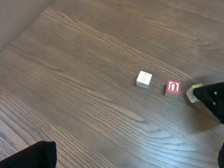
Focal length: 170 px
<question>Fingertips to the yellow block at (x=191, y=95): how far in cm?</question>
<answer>about 32.9 cm</answer>
